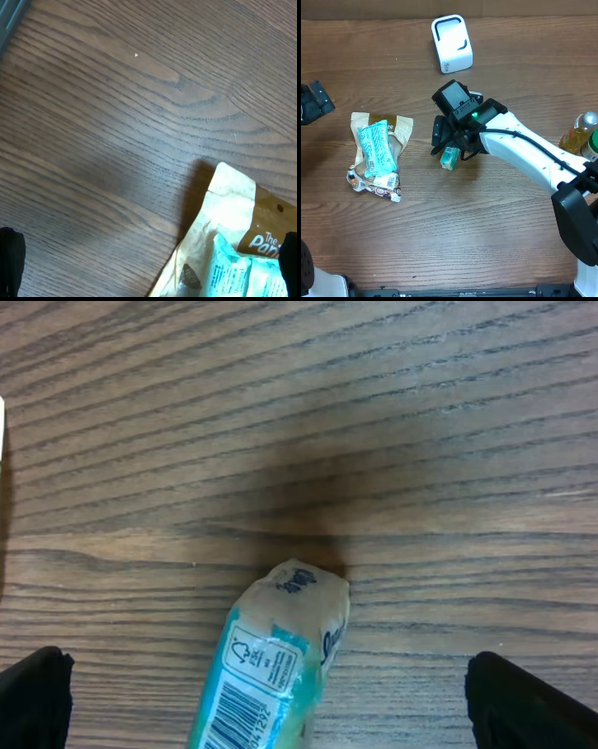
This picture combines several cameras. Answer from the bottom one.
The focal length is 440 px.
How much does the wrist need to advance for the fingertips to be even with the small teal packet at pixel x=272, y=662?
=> roughly 0.005 m
